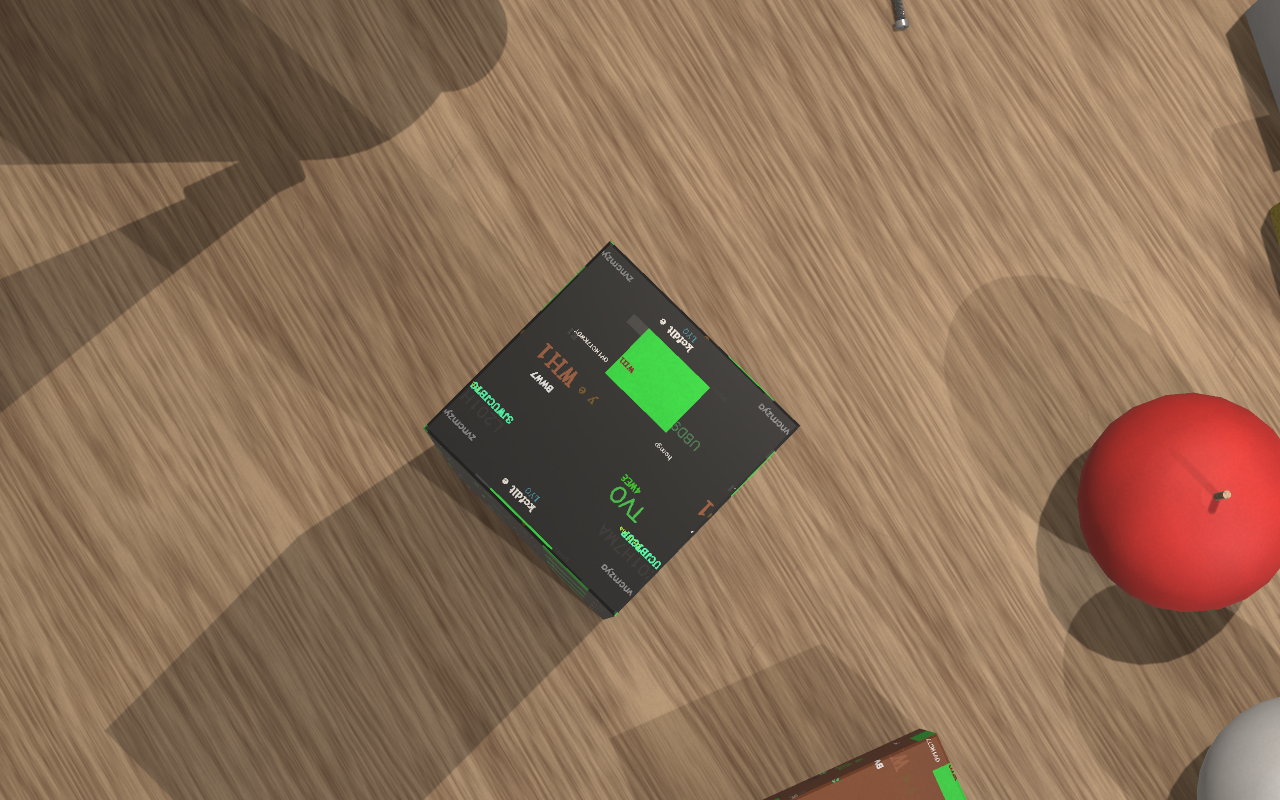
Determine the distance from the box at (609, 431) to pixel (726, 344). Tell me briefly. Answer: A straight line from the box at (609, 431) to pixel (726, 344) would be 0.193 m long.
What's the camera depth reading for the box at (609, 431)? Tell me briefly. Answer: In camera coordinates, the box at (609, 431) has a depth of 0.573 m.
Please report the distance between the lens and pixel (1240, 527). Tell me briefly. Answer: From where the picture was taken, pixel (1240, 527) is about 0.695 m away.
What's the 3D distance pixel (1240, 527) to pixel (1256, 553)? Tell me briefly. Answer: The 3D distance between pixel (1240, 527) and pixel (1256, 553) comes to 0.011 m.
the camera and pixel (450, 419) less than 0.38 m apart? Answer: No.
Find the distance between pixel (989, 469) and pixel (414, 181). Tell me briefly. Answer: The real-world distance between pixel (989, 469) and pixel (414, 181) is approximately 0.216 m.
